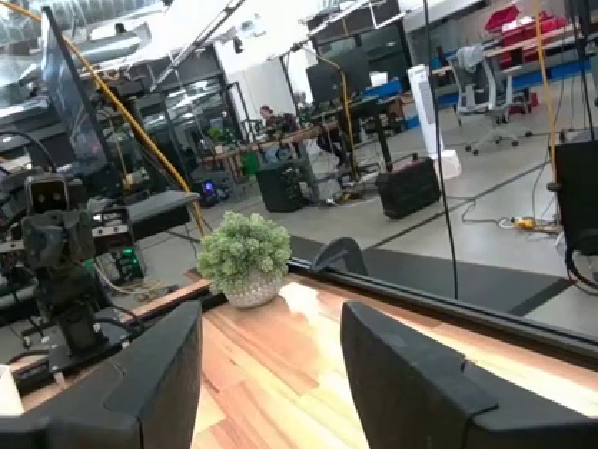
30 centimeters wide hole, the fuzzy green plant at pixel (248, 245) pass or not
yes
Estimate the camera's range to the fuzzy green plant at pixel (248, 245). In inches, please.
26.2 inches
